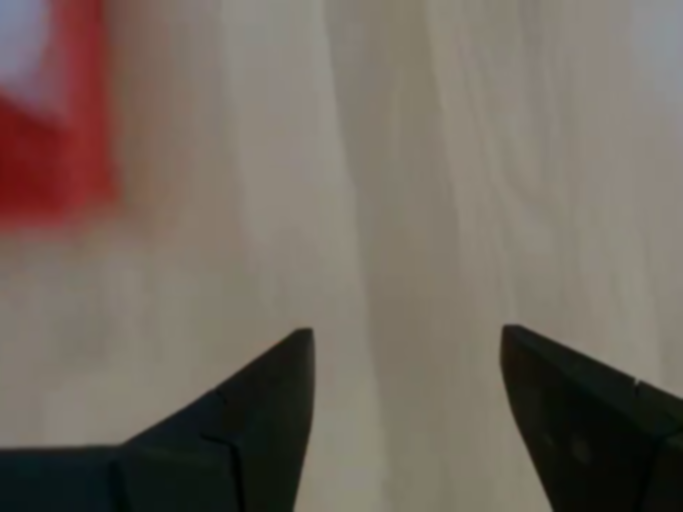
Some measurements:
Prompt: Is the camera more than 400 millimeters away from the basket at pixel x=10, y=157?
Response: no

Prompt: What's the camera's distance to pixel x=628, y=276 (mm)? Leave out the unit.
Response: 218

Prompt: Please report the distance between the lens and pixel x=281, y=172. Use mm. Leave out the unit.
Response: 209

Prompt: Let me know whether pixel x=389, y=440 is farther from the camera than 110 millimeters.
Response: yes

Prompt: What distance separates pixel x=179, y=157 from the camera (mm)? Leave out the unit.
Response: 206

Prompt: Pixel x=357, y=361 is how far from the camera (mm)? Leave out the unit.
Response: 206

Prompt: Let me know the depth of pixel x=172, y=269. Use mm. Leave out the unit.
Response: 203

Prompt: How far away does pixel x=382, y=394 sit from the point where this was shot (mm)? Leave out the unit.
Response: 205

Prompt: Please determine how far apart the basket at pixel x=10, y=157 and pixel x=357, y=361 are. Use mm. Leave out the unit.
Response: 167

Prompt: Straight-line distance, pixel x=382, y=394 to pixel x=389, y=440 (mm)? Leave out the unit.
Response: 21

